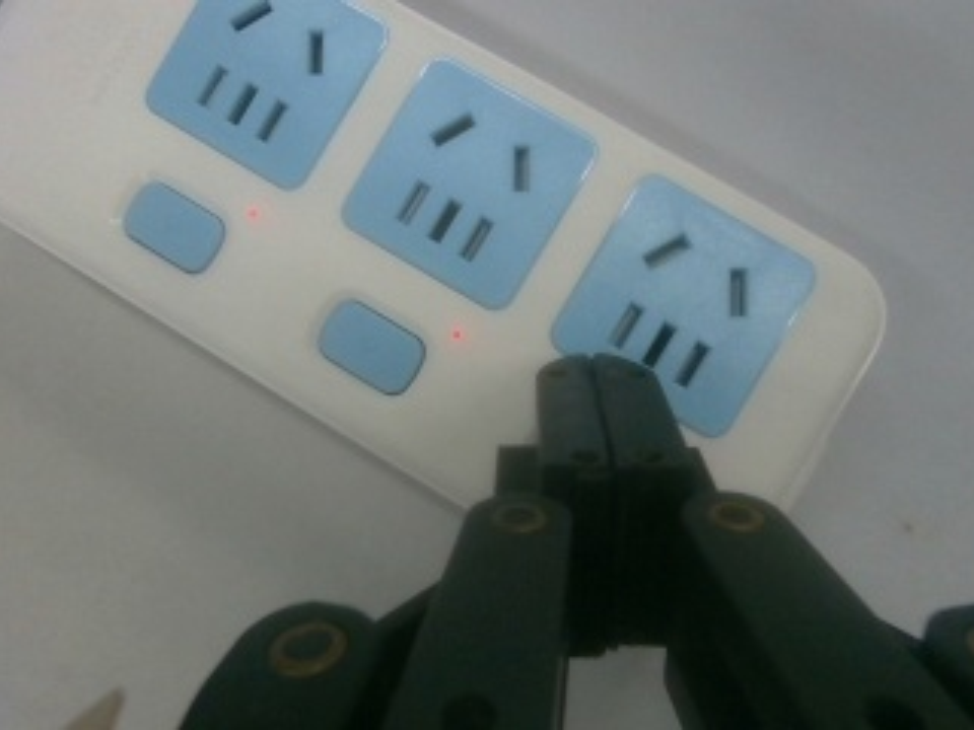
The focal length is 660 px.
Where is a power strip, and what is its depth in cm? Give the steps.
Pixel: (388, 220)
Endpoints: (307, 409), (506, 64)
Apparent span = √((506 - 307)² + (409 - 64)²) = 398 px
Actual span ≈ 6.9 cm
Distance = focal length × actual span / apparent span = 660 × 6.9 / 398 = 11.4 cm
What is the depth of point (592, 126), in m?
0.113
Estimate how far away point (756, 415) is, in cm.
11.0
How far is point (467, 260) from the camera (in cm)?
11.3
